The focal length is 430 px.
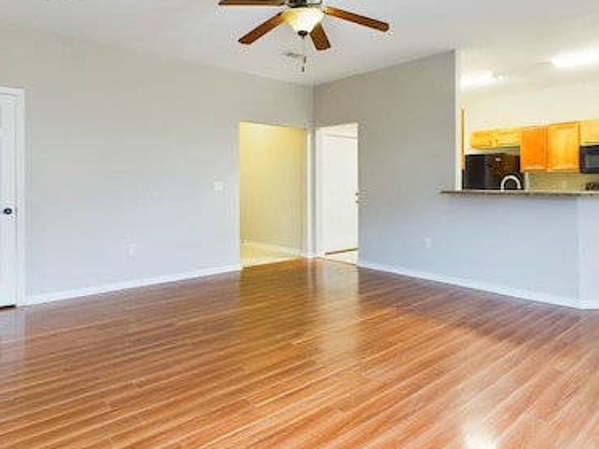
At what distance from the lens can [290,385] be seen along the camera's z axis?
2692mm

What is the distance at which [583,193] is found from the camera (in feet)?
12.5

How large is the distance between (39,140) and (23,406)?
2840 mm

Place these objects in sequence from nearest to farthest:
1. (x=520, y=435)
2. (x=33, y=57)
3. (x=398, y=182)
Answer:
(x=520, y=435)
(x=33, y=57)
(x=398, y=182)

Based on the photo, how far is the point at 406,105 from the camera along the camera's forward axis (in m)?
5.27

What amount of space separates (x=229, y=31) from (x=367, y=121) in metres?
2.33

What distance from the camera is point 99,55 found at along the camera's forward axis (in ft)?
15.6

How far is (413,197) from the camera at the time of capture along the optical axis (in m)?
5.35

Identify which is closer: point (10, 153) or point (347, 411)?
point (347, 411)

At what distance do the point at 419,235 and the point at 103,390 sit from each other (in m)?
3.75

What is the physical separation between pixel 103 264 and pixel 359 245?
3153 millimetres

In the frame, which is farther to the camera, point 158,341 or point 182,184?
point 182,184

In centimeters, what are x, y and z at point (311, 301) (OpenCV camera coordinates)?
(15, 73, 442)

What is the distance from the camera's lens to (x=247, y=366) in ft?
9.81

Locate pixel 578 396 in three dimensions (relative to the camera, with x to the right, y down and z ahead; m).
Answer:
(1.55, 0.94, 2.39)

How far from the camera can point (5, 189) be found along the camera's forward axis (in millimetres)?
4422

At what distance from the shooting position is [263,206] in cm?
789

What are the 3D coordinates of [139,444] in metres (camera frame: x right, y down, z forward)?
(-0.70, 0.98, 2.20)

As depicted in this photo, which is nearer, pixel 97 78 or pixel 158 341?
pixel 158 341

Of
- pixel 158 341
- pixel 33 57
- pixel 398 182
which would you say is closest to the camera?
pixel 158 341

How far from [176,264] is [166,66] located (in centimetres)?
239

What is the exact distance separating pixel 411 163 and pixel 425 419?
3616mm

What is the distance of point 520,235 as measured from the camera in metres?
4.32
